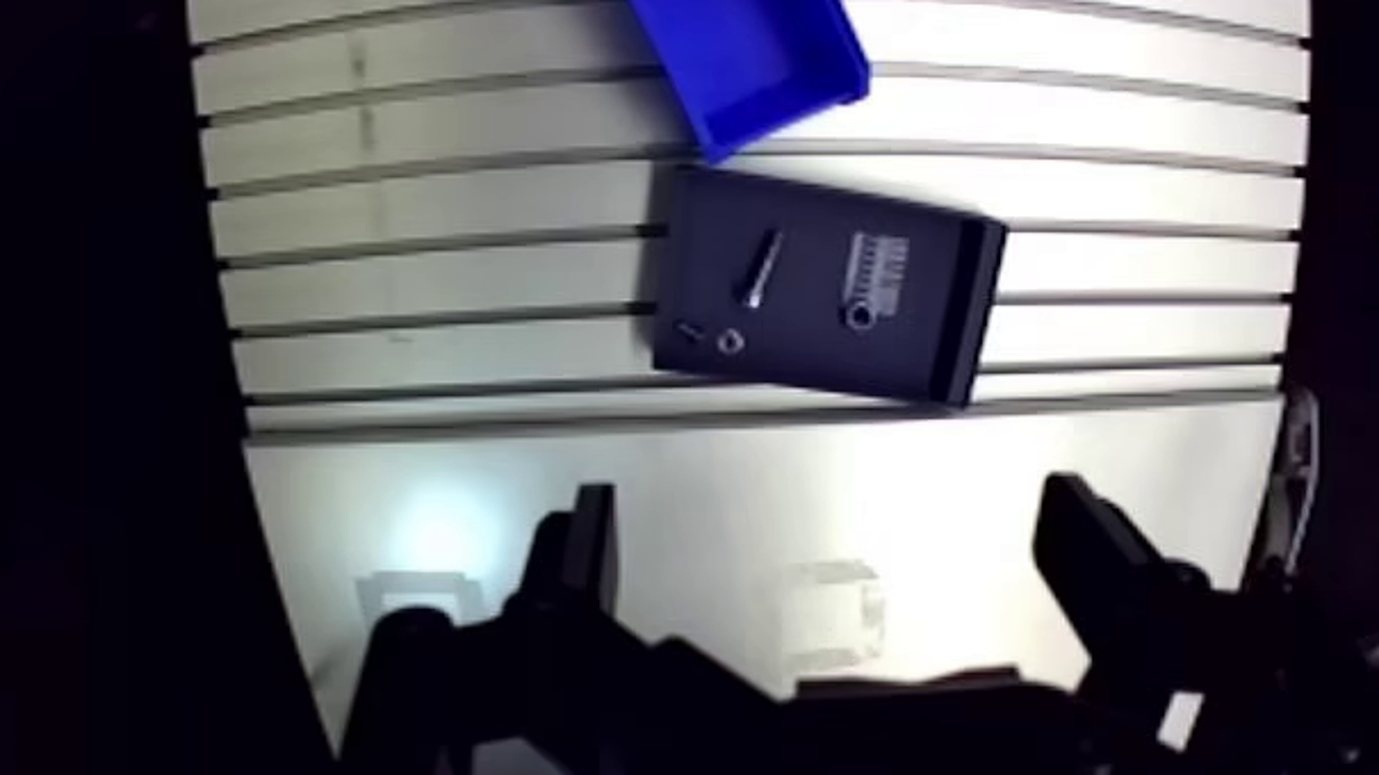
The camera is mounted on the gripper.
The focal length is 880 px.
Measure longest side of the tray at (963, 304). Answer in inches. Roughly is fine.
Best guess, 8in.

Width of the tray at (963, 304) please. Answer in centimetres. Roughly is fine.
Looks like 13cm.

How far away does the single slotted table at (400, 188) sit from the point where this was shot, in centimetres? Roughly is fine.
Maybe 53cm.

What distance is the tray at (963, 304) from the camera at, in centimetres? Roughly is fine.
Looks like 54cm.

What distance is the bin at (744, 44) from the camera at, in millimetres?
498mm from the camera.

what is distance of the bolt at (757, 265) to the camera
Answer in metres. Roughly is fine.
It's roughly 0.54m from the lens.

